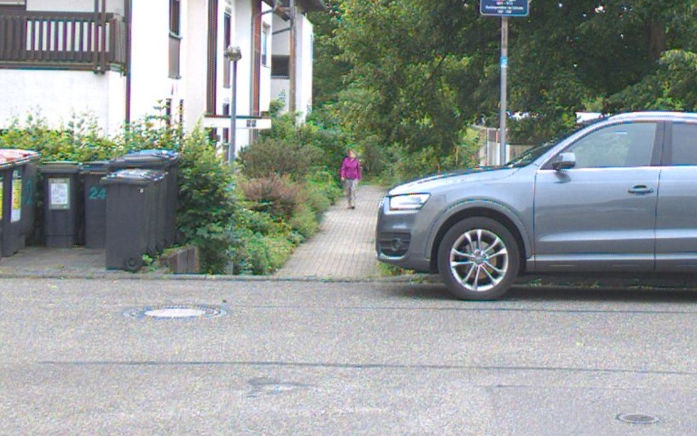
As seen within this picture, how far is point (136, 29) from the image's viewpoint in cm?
3133

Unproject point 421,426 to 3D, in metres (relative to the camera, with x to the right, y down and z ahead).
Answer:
(0.36, 0.97, 7.20)

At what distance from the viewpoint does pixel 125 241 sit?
1500 centimetres

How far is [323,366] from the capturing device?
9004mm

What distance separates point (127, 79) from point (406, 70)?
436 inches

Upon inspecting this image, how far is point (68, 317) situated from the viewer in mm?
11186

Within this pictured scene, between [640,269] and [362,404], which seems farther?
[640,269]

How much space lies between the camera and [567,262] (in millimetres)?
12293

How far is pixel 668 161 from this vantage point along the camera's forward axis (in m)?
12.4

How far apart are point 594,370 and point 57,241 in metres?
9.27

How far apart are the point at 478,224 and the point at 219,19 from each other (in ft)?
97.6

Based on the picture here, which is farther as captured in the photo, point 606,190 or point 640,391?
point 606,190

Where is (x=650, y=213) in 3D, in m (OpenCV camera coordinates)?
(2.56, -0.04, 12.24)

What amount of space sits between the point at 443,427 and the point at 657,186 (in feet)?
18.3

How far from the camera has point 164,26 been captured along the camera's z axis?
34874mm

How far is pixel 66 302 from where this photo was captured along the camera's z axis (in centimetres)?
1213

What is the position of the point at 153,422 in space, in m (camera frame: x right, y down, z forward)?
(-0.97, 0.97, 7.47)

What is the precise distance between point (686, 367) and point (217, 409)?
298 centimetres

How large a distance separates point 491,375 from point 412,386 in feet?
2.10

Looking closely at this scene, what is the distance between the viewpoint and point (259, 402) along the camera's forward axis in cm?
792

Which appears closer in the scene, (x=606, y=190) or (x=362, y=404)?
(x=362, y=404)
